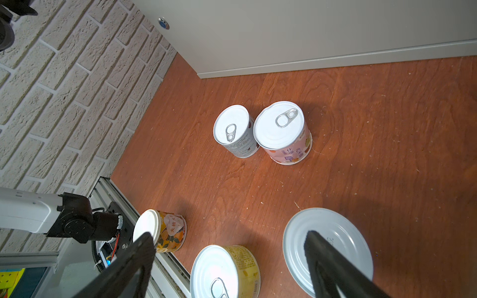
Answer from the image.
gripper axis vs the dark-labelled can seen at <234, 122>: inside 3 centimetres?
Yes.
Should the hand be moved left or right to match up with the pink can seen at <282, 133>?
Easy: right.
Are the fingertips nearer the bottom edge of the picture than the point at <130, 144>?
Yes.
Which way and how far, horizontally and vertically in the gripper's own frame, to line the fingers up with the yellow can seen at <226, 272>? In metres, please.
The gripper should go 0.001 metres left and 0.134 metres down.
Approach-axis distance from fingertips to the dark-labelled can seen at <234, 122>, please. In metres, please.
The dark-labelled can seen at <234, 122>: 0.221 metres.
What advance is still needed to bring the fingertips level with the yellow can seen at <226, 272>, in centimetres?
5.5 centimetres ahead.
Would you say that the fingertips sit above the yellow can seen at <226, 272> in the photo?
Yes.
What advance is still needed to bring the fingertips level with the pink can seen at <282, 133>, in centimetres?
About 15.4 centimetres.
